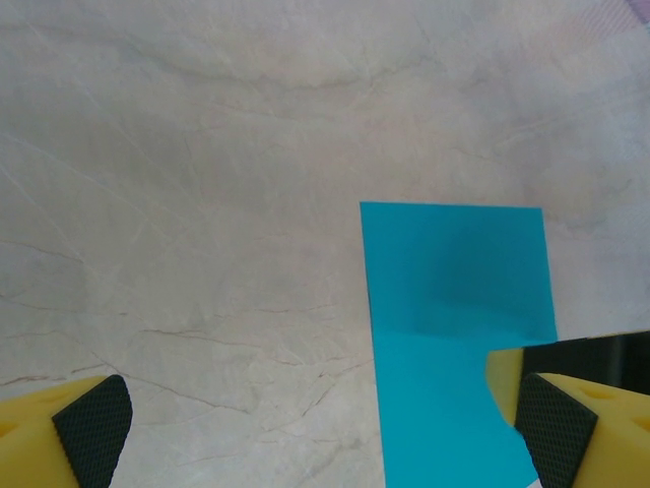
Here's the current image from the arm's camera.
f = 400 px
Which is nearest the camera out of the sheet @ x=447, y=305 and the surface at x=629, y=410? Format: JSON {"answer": "surface at x=629, y=410"}
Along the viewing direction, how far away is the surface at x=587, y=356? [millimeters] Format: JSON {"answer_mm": 152}
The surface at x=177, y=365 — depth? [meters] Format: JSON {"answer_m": 0.151}
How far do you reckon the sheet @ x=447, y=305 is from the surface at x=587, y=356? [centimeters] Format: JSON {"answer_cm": 9.6}
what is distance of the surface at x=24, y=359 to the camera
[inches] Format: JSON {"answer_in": 4.9}
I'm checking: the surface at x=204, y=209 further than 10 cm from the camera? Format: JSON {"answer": true}
